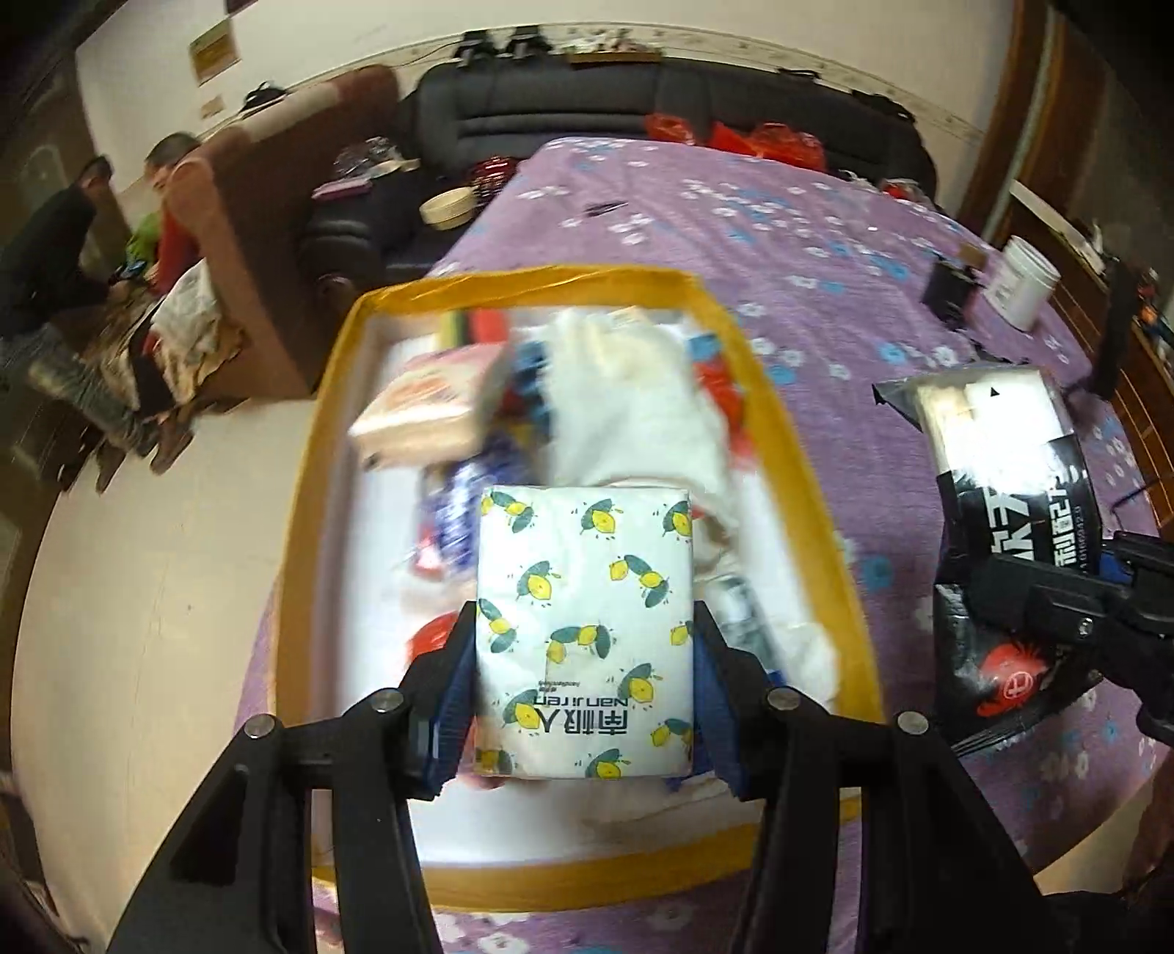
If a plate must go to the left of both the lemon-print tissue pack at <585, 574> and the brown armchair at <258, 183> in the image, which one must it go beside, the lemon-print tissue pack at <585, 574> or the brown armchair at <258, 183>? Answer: The brown armchair
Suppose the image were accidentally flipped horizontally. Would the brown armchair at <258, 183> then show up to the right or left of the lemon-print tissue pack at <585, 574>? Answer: Right
